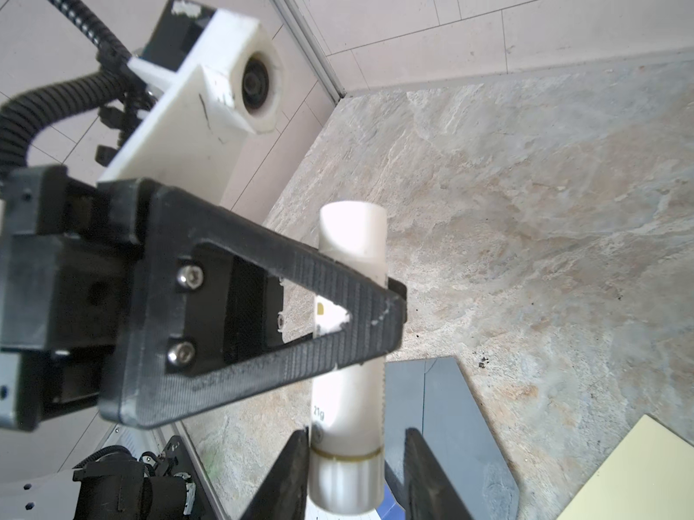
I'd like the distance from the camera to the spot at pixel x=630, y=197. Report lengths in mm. 297
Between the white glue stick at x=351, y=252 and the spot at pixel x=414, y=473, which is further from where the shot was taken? white glue stick at x=351, y=252
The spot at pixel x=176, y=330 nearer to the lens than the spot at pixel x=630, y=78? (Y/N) Y
